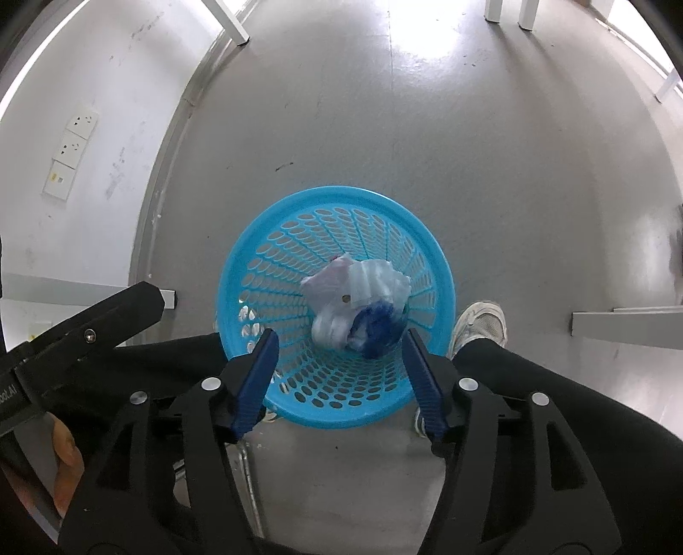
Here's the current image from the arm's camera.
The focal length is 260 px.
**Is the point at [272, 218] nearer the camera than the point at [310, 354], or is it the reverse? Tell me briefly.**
the point at [272, 218]

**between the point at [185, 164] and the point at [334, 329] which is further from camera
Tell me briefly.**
The point at [185, 164] is the more distant one.

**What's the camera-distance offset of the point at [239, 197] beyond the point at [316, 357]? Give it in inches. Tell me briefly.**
Roughly 7.3in farther from the camera.

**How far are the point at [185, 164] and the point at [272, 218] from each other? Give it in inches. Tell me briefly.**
Around 24.4in, point to point.

